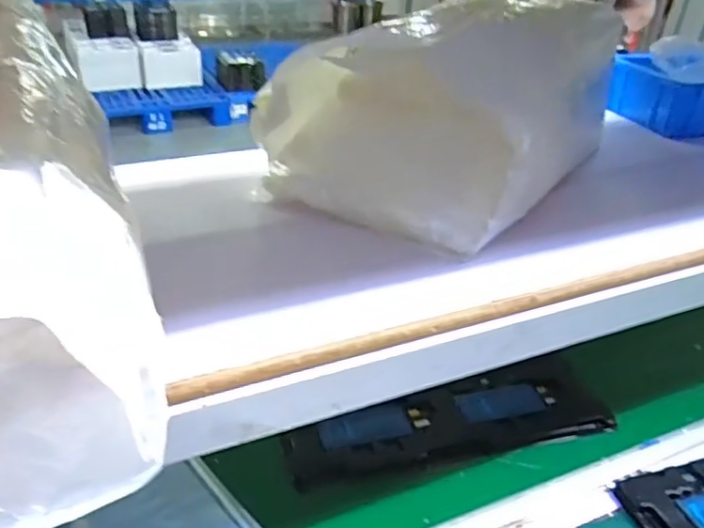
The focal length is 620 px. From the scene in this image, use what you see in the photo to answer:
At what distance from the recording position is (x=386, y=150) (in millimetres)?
472

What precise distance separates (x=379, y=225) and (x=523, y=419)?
292mm

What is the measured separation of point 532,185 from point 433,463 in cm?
28.3

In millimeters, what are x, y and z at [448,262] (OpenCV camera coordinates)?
(70, -1, 459)

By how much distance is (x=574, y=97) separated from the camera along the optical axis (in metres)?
0.52

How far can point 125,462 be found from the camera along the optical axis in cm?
28.0

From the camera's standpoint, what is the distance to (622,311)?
1.519 ft

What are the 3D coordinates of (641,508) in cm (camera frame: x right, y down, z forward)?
(25.0, 21.2, 55.3)

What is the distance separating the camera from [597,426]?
25.48 inches

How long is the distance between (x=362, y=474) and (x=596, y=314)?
0.27 m

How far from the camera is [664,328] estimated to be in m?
0.74

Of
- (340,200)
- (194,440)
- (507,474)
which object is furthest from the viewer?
(507,474)

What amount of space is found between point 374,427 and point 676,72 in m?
0.54

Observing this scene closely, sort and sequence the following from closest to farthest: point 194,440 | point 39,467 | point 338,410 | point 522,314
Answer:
point 39,467, point 194,440, point 338,410, point 522,314

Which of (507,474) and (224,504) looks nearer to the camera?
(224,504)

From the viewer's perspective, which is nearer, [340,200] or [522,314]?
[522,314]

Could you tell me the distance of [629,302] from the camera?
0.47 meters

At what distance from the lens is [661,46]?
0.71 m

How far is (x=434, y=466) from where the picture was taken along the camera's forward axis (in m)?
0.60

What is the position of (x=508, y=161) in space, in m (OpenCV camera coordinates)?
(0.104, -0.069, 0.419)

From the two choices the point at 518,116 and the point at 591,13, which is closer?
the point at 518,116

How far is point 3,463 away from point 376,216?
0.30 meters

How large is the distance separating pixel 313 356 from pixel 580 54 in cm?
35.6
